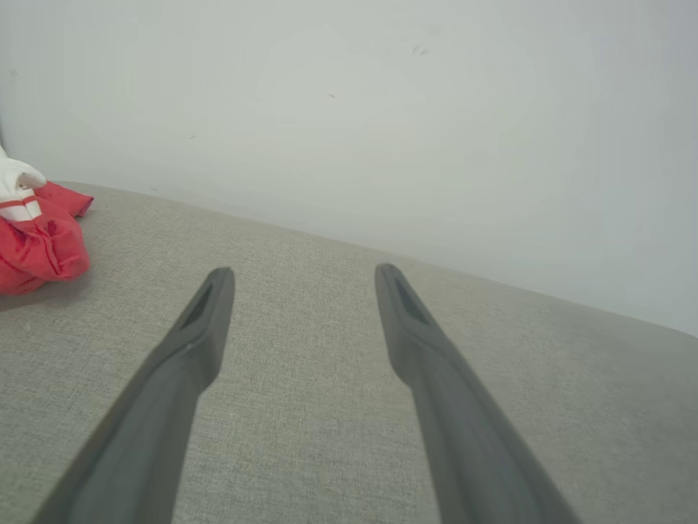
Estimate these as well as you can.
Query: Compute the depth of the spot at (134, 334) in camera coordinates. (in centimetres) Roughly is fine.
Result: about 25 cm
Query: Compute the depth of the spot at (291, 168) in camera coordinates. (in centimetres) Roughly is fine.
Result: about 60 cm
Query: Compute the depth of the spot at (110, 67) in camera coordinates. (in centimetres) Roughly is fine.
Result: about 51 cm
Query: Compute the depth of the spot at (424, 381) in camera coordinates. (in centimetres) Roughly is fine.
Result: about 7 cm
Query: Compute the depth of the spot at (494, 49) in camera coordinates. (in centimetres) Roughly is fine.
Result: about 52 cm
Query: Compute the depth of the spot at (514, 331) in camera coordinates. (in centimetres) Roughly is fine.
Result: about 41 cm
